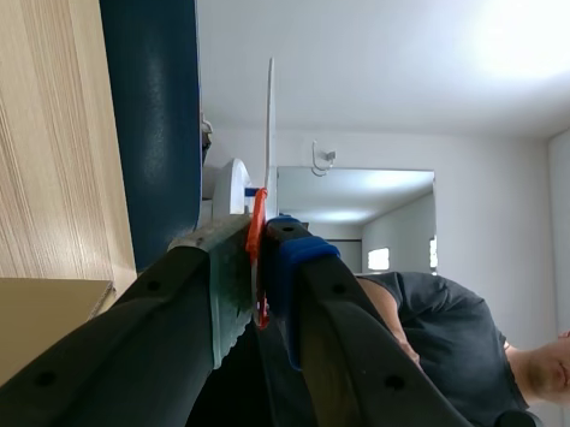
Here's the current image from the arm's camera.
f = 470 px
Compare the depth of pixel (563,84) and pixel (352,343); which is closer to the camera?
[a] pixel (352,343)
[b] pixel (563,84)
a
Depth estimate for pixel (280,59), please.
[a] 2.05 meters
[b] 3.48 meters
a
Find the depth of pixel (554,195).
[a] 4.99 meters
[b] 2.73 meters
b
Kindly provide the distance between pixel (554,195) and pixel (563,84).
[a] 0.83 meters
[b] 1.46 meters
a
